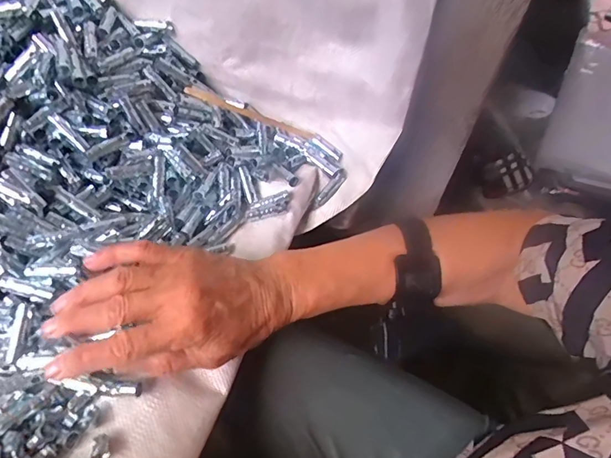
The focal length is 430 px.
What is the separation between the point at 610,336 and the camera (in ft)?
0.93

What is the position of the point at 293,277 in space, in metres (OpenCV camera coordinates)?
(-0.009, 0.036, 0.327)

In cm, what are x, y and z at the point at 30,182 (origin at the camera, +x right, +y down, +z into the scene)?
(-23.0, -3.9, 36.3)

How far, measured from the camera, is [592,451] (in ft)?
0.74

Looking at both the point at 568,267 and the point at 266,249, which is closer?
the point at 568,267

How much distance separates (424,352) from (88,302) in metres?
0.68

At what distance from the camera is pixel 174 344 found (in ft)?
0.93

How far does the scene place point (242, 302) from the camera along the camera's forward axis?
30.5cm

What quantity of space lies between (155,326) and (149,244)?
2.49 inches

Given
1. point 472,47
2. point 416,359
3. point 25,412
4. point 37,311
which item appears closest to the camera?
point 25,412

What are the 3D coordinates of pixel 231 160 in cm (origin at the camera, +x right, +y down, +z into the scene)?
(-7.3, -6.7, 42.5)

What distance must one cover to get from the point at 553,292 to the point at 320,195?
227 millimetres

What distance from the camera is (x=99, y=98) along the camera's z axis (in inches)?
15.40

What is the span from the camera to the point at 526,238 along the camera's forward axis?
0.34 m

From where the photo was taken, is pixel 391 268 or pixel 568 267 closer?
pixel 568 267

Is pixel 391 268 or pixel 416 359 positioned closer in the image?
pixel 391 268

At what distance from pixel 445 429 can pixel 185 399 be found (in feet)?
0.74

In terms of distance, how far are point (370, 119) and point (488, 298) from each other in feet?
0.66

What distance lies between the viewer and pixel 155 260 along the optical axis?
1.022 ft

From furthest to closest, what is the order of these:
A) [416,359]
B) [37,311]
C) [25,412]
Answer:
[416,359]
[37,311]
[25,412]

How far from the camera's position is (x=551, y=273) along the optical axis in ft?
1.01

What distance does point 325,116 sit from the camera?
1.472 ft

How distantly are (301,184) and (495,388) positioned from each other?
24.78 inches
